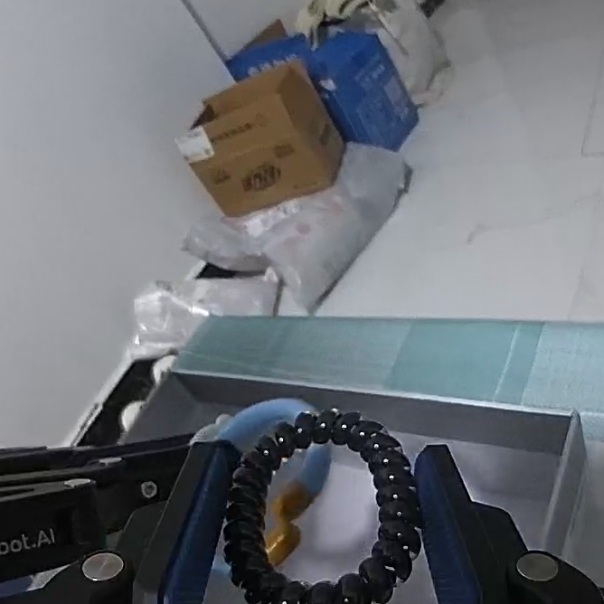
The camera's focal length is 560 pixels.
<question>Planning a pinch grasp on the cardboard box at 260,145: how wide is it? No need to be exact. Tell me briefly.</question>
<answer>Something like 29 cm.</answer>
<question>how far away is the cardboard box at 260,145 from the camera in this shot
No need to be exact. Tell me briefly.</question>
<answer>That's 102 cm.</answer>
